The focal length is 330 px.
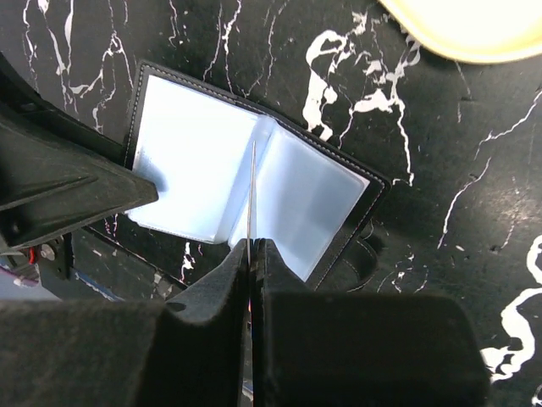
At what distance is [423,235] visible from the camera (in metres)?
0.184

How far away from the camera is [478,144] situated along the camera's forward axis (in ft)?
0.516

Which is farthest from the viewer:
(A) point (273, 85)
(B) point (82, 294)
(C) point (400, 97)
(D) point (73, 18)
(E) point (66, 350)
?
(B) point (82, 294)

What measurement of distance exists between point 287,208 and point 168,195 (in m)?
0.076

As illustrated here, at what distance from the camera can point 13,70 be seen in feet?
0.621

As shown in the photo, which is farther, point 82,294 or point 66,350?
point 82,294

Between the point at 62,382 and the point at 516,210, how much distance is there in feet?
0.625

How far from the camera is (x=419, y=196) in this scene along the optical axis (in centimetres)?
17.7

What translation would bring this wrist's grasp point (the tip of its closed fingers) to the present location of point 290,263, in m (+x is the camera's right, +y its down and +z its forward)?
(0.021, 0.021, 0.072)

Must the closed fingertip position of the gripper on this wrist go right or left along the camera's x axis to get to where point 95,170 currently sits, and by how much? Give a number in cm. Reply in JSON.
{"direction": "left", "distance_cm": 8.8}

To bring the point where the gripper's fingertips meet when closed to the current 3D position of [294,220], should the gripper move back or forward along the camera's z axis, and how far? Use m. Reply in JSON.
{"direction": "forward", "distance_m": 0.059}

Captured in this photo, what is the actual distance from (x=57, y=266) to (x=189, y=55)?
29.2 cm

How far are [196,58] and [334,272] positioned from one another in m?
0.160

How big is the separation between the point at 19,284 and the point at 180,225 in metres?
0.355

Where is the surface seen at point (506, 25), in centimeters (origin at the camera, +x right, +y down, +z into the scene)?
(9.7, -7.5, 13.6)

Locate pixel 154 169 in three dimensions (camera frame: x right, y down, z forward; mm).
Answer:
(-73, -23, 207)

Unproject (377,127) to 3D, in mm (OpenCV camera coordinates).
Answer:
(55, -41, 174)

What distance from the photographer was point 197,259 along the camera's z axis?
27.0 cm

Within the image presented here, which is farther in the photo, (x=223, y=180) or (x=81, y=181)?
(x=223, y=180)

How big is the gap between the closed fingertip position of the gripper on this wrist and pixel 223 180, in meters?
0.071

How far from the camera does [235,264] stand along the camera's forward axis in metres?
0.106

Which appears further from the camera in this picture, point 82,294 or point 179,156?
point 82,294

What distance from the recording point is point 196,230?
22.7cm

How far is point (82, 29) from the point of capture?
9.25 inches

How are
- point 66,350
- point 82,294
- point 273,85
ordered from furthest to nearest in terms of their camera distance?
point 82,294 → point 273,85 → point 66,350

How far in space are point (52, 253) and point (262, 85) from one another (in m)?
0.305

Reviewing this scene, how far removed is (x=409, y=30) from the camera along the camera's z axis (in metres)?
0.142
